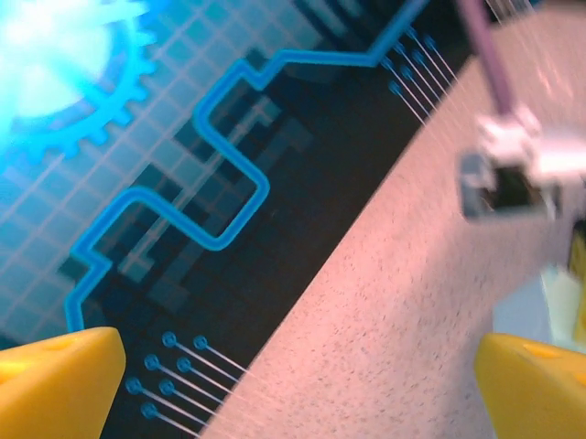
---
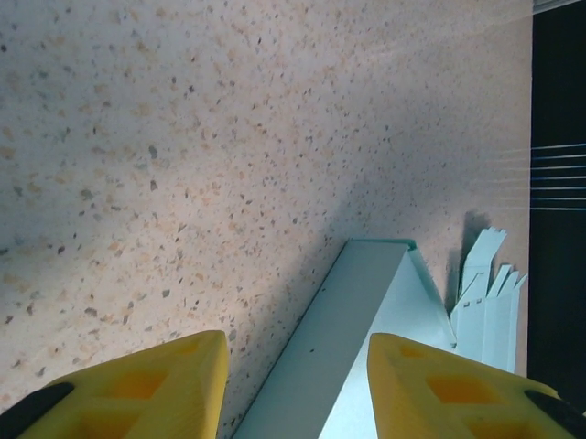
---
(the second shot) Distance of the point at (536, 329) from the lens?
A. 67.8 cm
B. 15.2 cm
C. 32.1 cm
A
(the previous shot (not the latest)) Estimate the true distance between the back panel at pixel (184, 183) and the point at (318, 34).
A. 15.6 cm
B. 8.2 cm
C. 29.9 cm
C
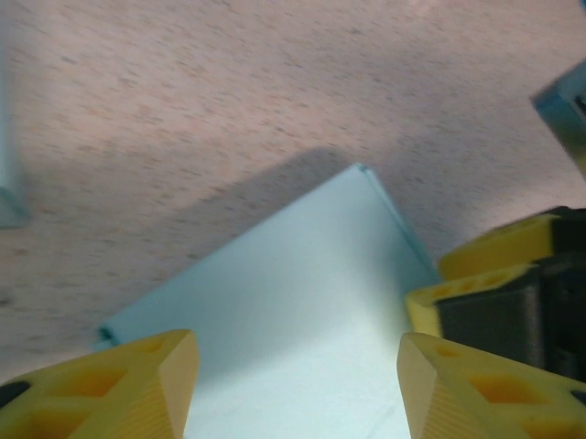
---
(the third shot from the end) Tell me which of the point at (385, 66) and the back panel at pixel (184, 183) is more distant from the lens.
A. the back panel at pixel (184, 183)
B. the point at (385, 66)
B
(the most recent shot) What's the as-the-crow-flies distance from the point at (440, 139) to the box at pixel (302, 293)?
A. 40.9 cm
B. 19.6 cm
B
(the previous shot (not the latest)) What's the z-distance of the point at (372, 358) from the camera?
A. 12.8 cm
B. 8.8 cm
B
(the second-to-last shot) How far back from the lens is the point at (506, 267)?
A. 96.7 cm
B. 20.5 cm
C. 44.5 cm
C
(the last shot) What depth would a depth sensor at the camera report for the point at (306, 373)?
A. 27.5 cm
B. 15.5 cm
B
